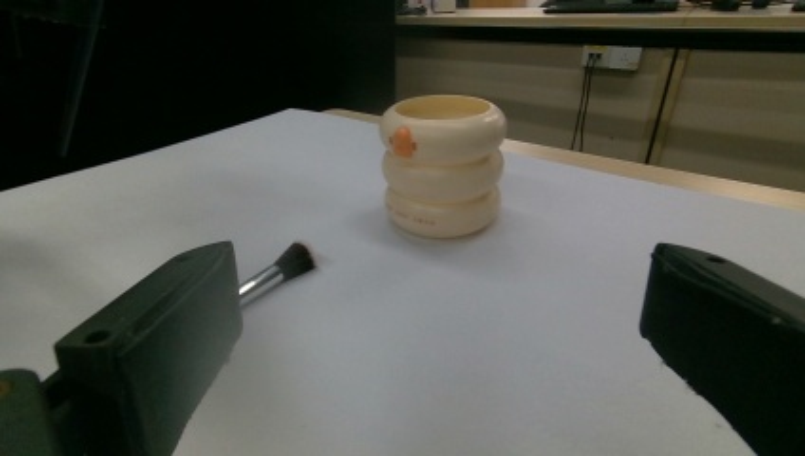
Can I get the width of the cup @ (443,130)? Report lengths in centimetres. The cup @ (443,130) is approximately 9.6 cm in width.
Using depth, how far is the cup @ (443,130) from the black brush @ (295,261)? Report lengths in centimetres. The distance separating the cup @ (443,130) and the black brush @ (295,261) is roughly 14.5 cm.
